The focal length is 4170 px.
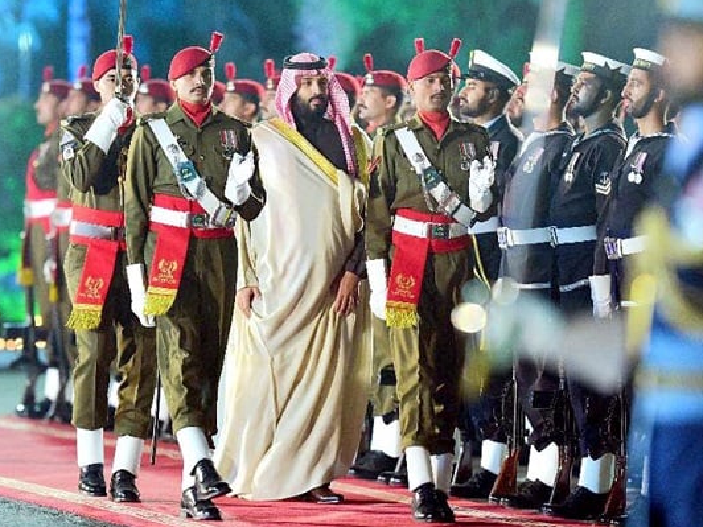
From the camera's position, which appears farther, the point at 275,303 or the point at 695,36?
the point at 275,303

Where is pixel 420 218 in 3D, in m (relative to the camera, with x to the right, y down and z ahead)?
(0.33, -0.21, 19.97)

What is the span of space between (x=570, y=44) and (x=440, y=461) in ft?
99.2

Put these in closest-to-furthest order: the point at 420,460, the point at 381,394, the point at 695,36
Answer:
the point at 695,36, the point at 420,460, the point at 381,394

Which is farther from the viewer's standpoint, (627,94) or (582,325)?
(627,94)

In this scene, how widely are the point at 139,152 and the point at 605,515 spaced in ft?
9.24

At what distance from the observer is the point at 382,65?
178ft

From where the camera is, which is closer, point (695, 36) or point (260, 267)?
point (695, 36)

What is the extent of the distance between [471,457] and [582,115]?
2815 mm

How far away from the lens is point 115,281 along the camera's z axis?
830 inches

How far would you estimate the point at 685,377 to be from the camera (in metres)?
9.42

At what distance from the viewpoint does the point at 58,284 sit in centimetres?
2874

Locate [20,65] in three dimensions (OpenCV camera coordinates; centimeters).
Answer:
(-428, -257, 5394)

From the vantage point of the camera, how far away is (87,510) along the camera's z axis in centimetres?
1946

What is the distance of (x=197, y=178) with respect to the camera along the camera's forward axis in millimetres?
19585

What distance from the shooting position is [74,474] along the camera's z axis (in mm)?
22511

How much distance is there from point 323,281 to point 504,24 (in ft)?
103

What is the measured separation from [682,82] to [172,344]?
33.2 ft

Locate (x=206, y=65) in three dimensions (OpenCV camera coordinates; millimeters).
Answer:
(-700, -959, 20183)

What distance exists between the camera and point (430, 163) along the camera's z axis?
19.9 m

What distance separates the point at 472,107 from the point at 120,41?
9.70 feet

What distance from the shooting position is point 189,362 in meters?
19.4

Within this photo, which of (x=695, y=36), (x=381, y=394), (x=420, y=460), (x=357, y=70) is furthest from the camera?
(x=357, y=70)
